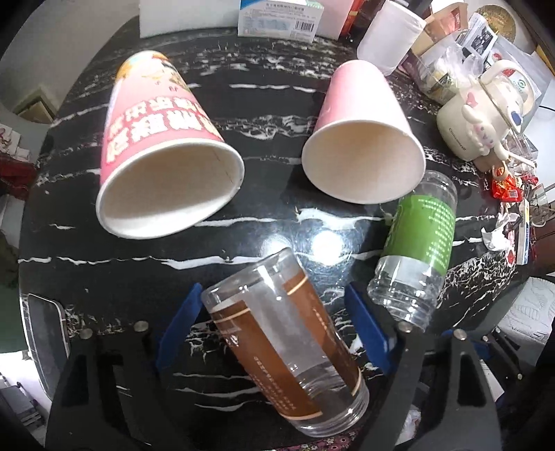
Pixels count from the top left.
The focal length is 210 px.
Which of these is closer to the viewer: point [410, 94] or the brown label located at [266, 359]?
The brown label located at [266, 359].
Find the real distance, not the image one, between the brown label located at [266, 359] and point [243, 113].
About 201 mm.
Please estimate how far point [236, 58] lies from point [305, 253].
About 252 mm.
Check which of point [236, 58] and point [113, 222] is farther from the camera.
Point [236, 58].
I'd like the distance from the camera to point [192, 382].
About 122 mm.
